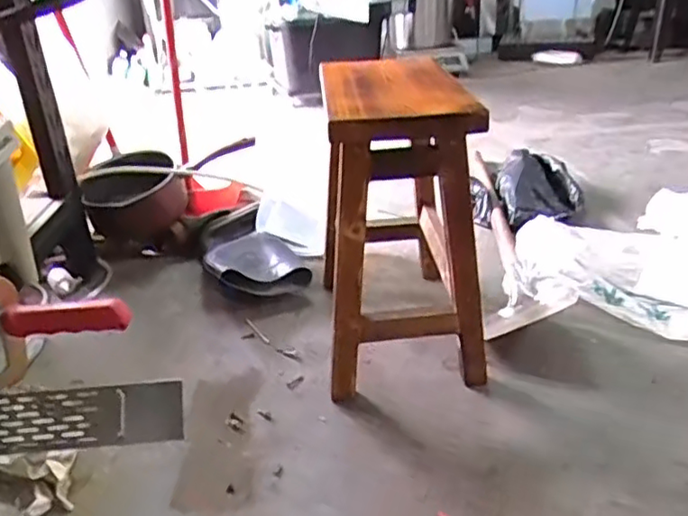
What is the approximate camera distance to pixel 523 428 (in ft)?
2.800

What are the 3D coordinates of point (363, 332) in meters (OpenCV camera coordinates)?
(0.029, 0.107, 0.908)

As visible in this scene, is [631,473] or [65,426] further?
[631,473]

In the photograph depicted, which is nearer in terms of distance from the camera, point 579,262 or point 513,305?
point 513,305

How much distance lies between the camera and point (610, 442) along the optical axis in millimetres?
805

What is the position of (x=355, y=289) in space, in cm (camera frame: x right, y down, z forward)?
(1.6, 4.3, 87.1)

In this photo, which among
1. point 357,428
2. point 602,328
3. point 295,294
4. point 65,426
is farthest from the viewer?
point 295,294

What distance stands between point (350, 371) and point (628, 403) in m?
0.394

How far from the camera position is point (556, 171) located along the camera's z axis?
1.620 meters

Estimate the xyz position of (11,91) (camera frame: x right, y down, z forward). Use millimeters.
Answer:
(-600, -300, 1138)

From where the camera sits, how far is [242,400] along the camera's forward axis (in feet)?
3.166

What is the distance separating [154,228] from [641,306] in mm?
990

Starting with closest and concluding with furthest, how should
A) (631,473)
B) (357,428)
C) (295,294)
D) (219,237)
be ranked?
(631,473) < (357,428) < (295,294) < (219,237)

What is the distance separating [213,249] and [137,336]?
10.86 inches

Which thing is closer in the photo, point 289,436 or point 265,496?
point 265,496

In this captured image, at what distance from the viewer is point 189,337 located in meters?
1.063

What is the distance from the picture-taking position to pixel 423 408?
96.3 centimetres

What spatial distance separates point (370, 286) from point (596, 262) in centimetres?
44.9

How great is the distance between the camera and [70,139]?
53.02 inches

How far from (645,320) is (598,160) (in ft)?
3.175

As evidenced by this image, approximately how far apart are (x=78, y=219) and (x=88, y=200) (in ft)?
0.205

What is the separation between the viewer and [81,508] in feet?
2.592

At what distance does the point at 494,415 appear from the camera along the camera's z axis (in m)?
0.884
